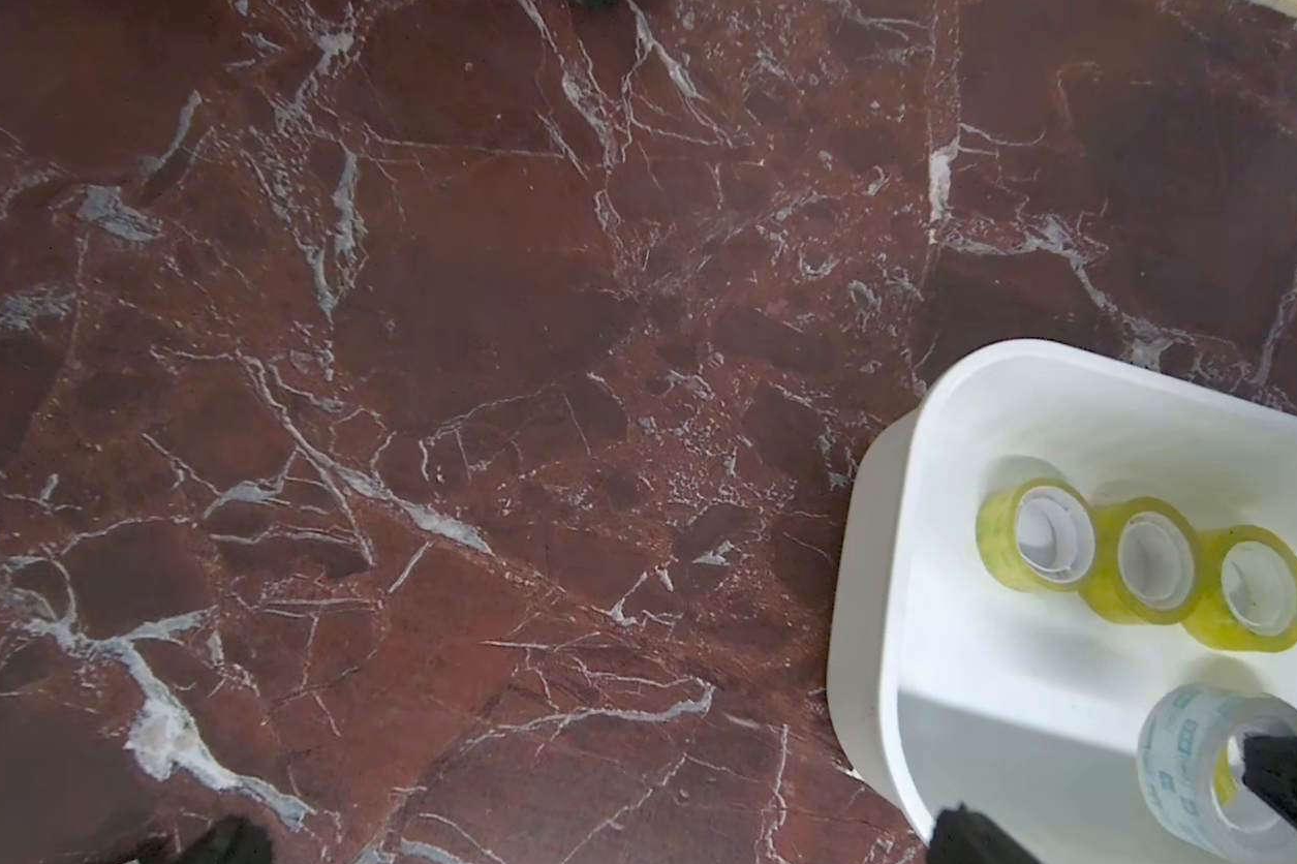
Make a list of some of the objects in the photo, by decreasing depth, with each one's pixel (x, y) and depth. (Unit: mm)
- yellow tape roll: [1037, 534]; 291 mm
- yellow tape roll: [1147, 567]; 283 mm

